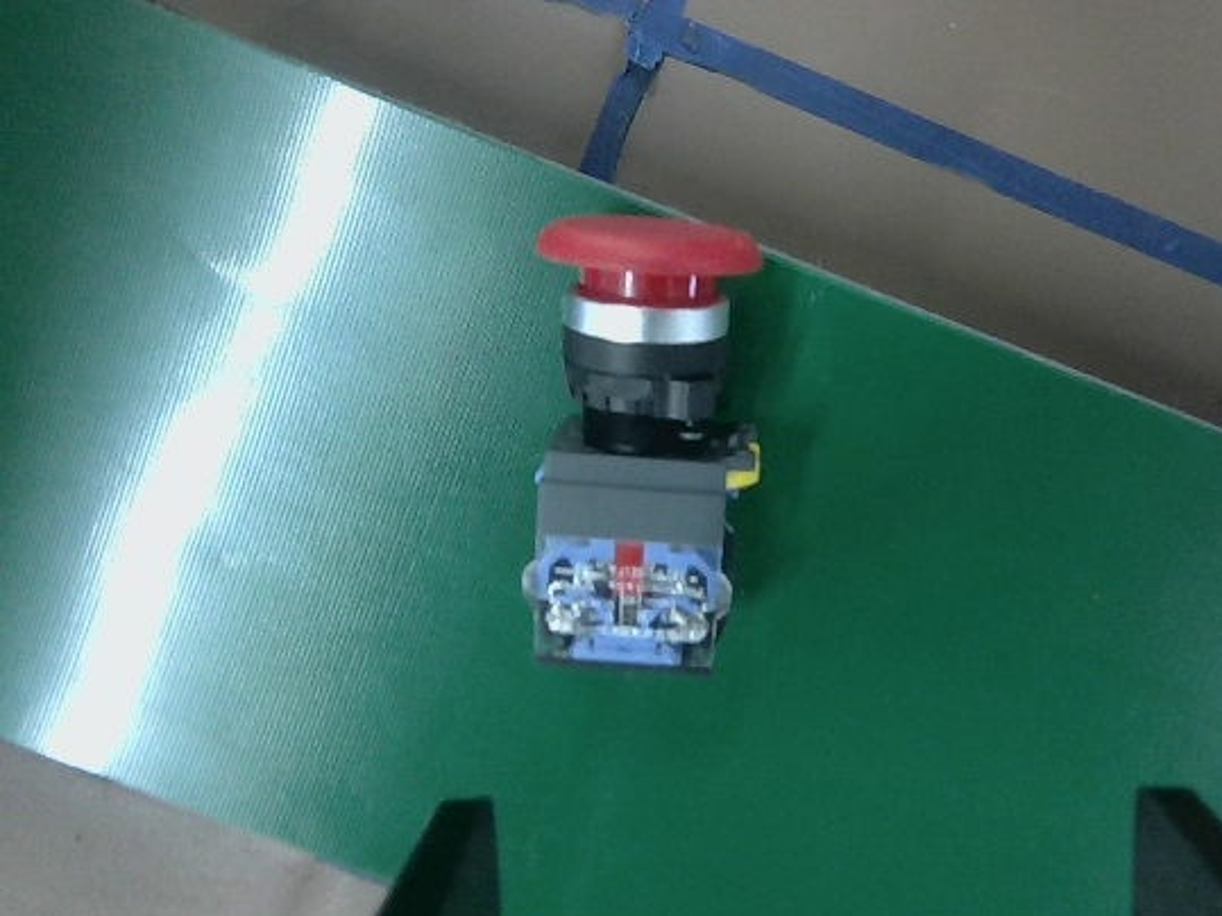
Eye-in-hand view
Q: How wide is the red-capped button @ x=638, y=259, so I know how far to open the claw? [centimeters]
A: Close to 1.5 cm.
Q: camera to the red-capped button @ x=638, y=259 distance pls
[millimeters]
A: It's about 173 mm away.
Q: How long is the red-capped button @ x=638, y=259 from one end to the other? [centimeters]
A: That's around 3.7 cm.
